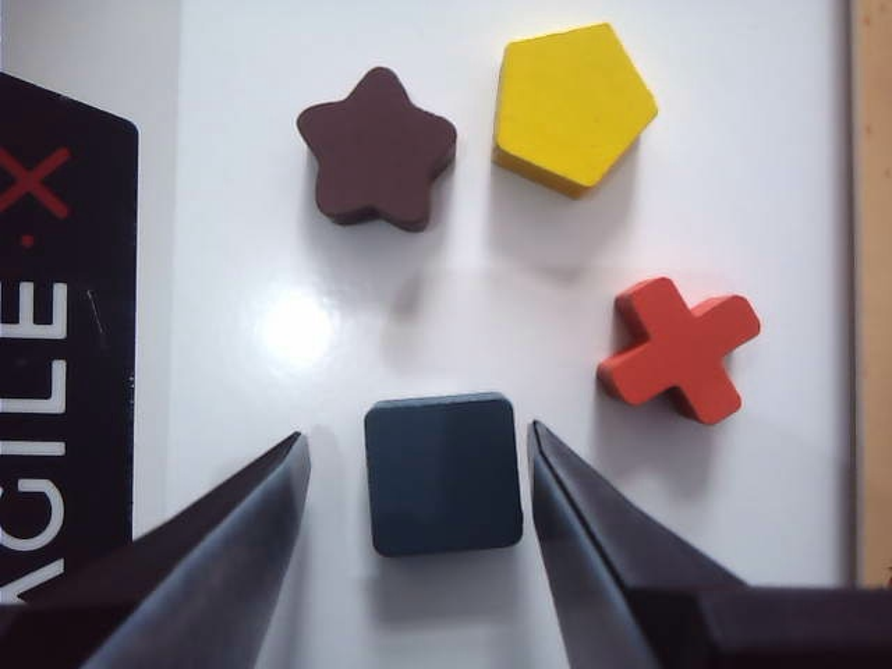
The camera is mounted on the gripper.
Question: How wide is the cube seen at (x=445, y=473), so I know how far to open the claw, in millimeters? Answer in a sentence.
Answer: Measured across, the cube seen at (x=445, y=473) comes to 32 millimeters.

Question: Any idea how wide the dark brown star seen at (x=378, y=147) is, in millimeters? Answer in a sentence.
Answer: From the image, the width of the dark brown star seen at (x=378, y=147) is estimated at 34 millimeters.

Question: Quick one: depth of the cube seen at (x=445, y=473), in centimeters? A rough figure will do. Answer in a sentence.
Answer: Along the camera's viewing axis, the cube seen at (x=445, y=473) is 13 centimeters out.

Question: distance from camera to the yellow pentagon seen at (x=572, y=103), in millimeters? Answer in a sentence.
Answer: From the lens, the yellow pentagon seen at (x=572, y=103) is about 141 millimeters away.

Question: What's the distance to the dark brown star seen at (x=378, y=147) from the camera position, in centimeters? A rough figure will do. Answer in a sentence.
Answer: The dark brown star seen at (x=378, y=147) has a depth from the camera of 14 centimeters.

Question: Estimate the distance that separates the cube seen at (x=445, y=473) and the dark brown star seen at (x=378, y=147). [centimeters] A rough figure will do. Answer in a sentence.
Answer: The estimated distance from the dark brown star seen at (x=378, y=147) to the cube seen at (x=445, y=473) is 7 centimeters.

